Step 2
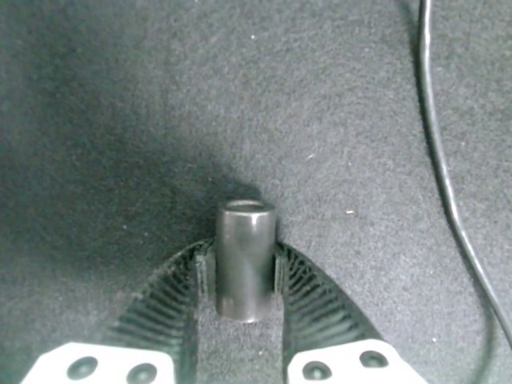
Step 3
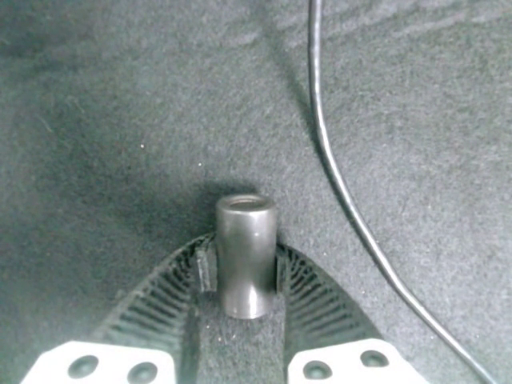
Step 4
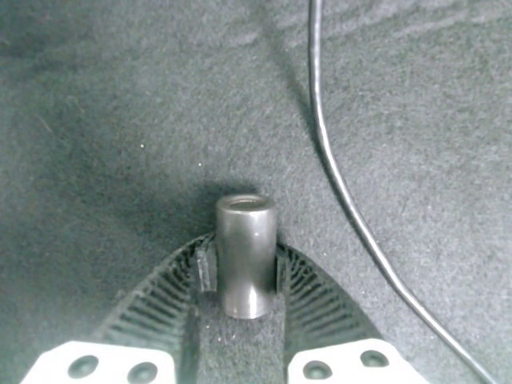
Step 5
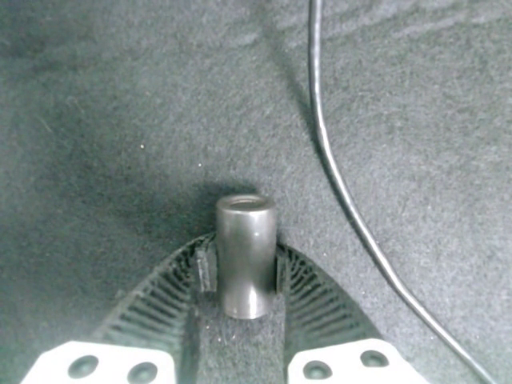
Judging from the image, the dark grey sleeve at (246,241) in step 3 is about 1.5 inches long.
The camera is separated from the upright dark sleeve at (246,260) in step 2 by 4.2 inches.
